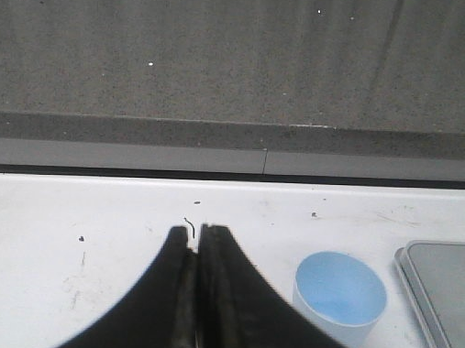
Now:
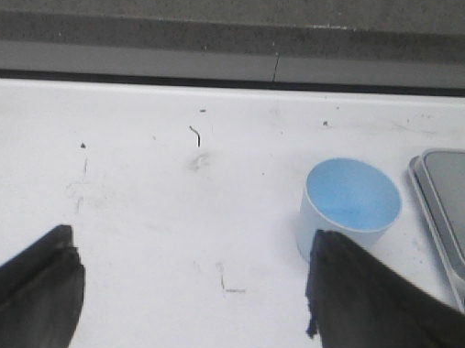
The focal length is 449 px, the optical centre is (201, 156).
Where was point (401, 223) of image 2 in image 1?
[390, 316]
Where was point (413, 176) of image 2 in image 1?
[399, 267]
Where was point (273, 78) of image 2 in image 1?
[263, 170]
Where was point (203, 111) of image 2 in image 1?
[197, 202]
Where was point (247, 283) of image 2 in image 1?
out of view
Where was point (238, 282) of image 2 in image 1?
out of view
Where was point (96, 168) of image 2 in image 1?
[94, 261]
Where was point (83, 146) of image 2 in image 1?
[81, 239]
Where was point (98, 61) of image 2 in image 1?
[99, 156]
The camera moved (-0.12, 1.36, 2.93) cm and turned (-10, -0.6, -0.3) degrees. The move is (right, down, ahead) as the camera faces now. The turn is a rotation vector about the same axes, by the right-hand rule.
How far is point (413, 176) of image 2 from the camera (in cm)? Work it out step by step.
Match in image 1: (399, 267)
Lens distortion: small
Without the rotation = (399, 267) rotated by (10, 0.6, 0.3) degrees = (399, 188)
Shift in x = 399 - 413 = -14 px
Pixels from centre = 399 - 201 = 198 px
Depth = (focal length · move right - pixels from centre · move ahead) / shift = (449 · (-0.12) - 198 · 2.93) / (-14) = (-53.88 - 580.14) / (-14) = -634.02 / (-14) = 45.3 cm
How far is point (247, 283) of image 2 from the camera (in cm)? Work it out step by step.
Match in image 1: out of view, so can't triangulate
Depth ≈ 38.9 cm
